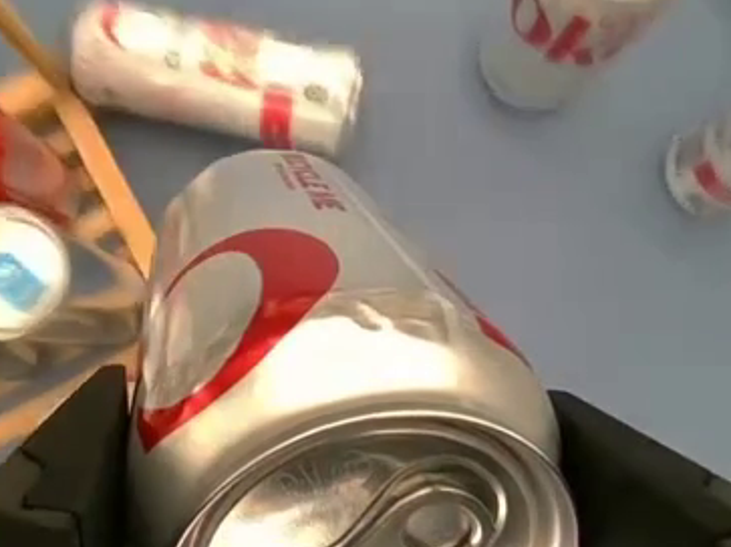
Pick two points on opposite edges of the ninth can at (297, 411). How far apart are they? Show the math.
Physical size: about 5.4 cm
Opposite edges: (137, 411), (552, 411)
Size in the image = 552 - 137 = 415 px
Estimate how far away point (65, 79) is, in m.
0.365
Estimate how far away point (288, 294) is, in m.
0.087
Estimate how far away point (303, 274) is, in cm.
9.1
